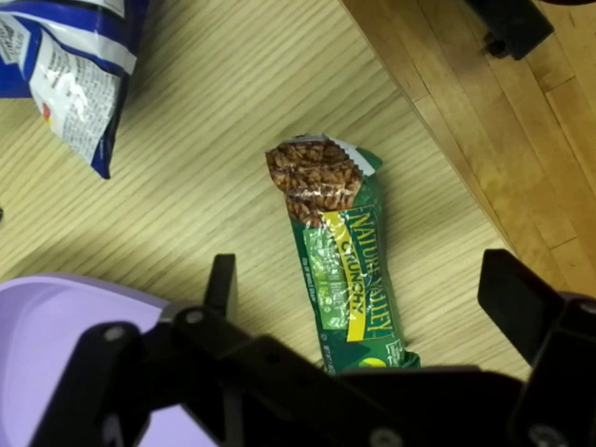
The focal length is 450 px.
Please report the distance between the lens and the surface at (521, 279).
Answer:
135 millimeters
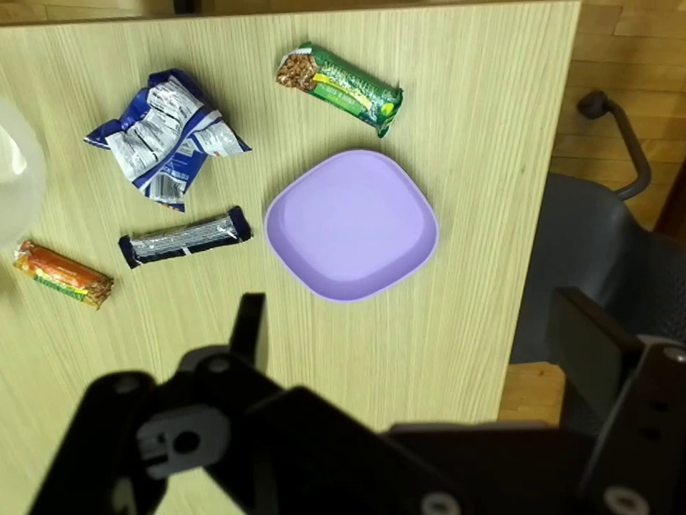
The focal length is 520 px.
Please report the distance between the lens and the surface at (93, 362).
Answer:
759 millimeters
